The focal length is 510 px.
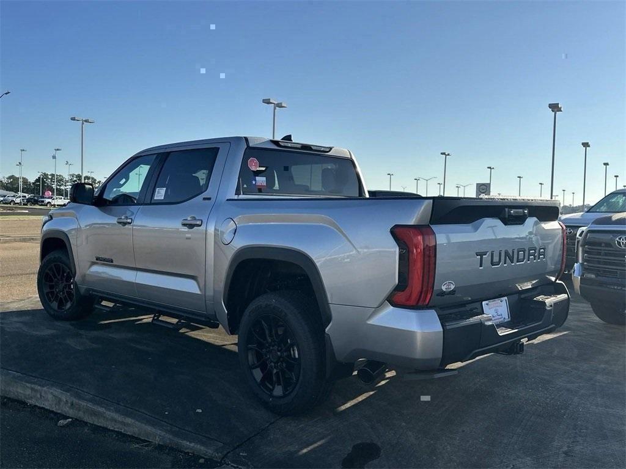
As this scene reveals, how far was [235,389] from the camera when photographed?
408 centimetres

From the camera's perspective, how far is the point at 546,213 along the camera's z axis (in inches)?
159

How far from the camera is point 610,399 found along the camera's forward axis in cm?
413

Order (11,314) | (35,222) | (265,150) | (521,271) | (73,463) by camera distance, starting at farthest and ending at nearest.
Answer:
(35,222) → (11,314) → (265,150) → (521,271) → (73,463)

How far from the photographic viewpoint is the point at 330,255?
10.7ft

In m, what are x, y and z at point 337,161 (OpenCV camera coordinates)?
(0.26, -0.76, 5.29)

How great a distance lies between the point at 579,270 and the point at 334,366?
4.07 meters

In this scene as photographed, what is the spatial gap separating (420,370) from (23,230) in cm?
2225

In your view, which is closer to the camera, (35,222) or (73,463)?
(73,463)

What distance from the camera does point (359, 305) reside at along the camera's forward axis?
3139 mm

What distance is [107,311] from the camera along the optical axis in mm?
5457

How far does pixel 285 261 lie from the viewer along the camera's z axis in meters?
3.72

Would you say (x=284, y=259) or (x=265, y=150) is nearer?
(x=284, y=259)

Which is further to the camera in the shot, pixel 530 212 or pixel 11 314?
pixel 11 314

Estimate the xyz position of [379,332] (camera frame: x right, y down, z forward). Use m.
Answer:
(0.40, 0.59, 3.05)

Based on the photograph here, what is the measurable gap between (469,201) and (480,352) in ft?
3.15

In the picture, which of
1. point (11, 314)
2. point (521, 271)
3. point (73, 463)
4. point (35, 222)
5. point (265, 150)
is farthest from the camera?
point (35, 222)

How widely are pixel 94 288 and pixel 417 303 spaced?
3.84 meters

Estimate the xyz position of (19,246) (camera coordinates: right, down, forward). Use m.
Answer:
(-8.38, 0.34, 14.55)

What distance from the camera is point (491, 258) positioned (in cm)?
336

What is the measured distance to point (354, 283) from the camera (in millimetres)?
3150

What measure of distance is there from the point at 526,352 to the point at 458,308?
2617 millimetres

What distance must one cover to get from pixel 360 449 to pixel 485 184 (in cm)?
2228
